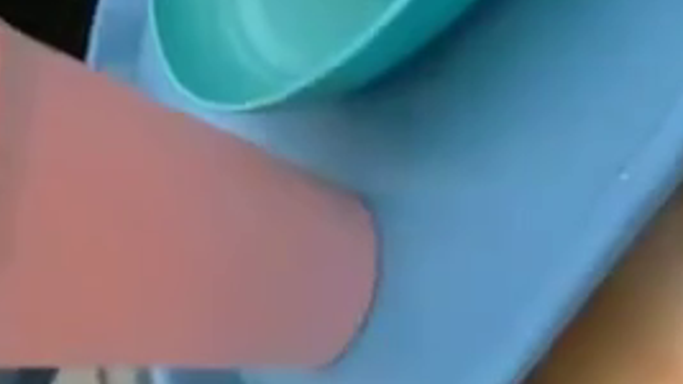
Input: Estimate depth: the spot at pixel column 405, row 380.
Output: ~8.3 inches
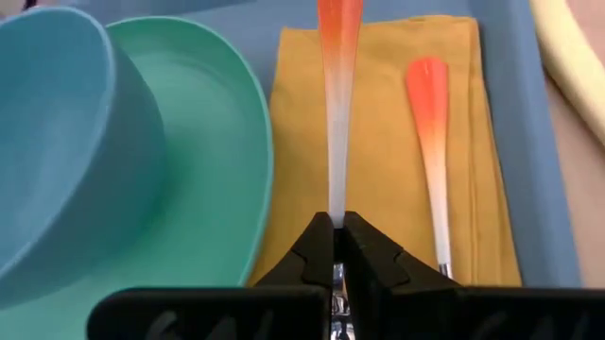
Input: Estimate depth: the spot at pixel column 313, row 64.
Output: ~7.0 inches
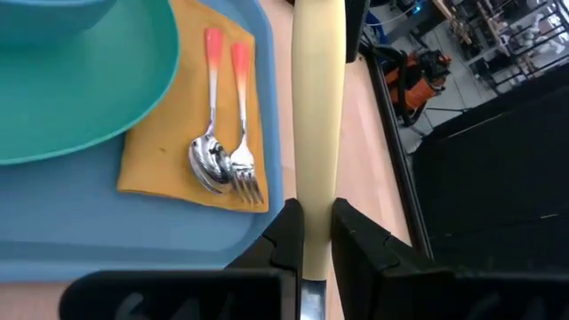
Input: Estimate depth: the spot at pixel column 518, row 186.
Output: ~69.8 inches
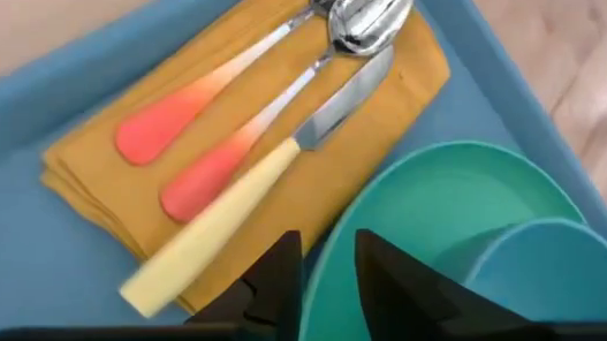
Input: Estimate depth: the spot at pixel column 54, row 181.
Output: ~5.9 inches
